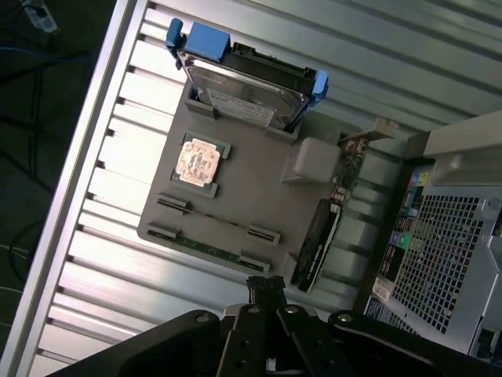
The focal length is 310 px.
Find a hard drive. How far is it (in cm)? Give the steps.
Location: (253, 88)
Opposite edges: (171, 53), (310, 107)
Apparent size = sqrt((310 - 171)^2 + (107 - 53)^2) = 149 px
True size ≈ 11.1 cm
Distance = focal length * true size / apparent size = 310 * 11.1 / 149 = 23.1 cm
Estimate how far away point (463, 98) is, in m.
0.378
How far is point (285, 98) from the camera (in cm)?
22.5
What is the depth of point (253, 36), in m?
0.371
